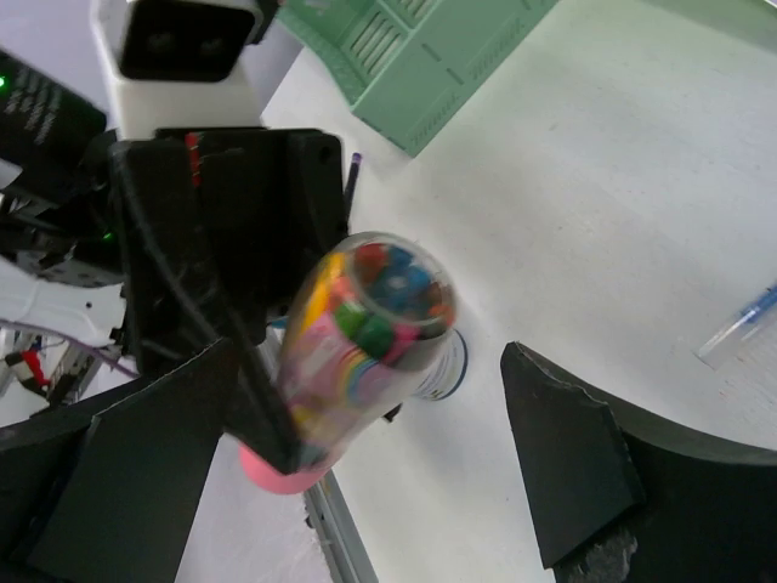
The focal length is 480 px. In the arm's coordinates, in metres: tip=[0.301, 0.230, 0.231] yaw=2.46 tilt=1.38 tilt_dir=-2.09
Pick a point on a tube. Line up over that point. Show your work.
Tube: pixel (364, 334)
Where the gripper would land: (368, 351)
Error right in the picture ≈ 0.014 m
Error up in the picture ≈ -0.001 m
Picture right, in the arm's axes = (cos(yaw), sin(yaw)) = (cos(2.46), sin(2.46)) = (-0.777, 0.630)
Picture up, in the arm's axes = (-sin(yaw), cos(yaw)) = (-0.630, -0.777)
Move = error right × picture right + error up × picture up = 0.014 × (-0.777, 0.630) + (-0.001) × (-0.630, -0.777) = (-0.010, 0.010) m
Goal = tip + move = (0.301, 0.230) + (-0.010, 0.010) = (0.291, 0.240) m
Length of the move = √((-0.010)² + 0.010²) = 0.014 m
Lined up to begin with (within 0.02 m)? 0.014 < 0.02, so yes
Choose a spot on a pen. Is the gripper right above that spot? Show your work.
Pen: pixel (741, 322)
Where the gripper would land: (368, 351)
Error right in the picture ≈ 0.089 m
Error up in the picture ≈ 0.051 m
Picture right, in the arm's axes = (cos(yaw), sin(yaw)) = (cos(2.46), sin(2.46)) = (-0.777, 0.630)
Picture up, in the arm's axes = (-sin(yaw), cos(yaw)) = (-0.630, -0.777)
Move = error right × picture right + error up × picture up = 0.089 × (-0.777, 0.630) + 0.051 × (-0.630, -0.777) = (-0.101, 0.016) m
Goal = tip + move = (0.301, 0.230) + (-0.101, 0.016) = (0.200, 0.246) m
Length of the move = √((-0.101)² + 0.016²) = 0.102 m
Lined up (within 0.02 m)? 0.102 ≥ 0.02, so no
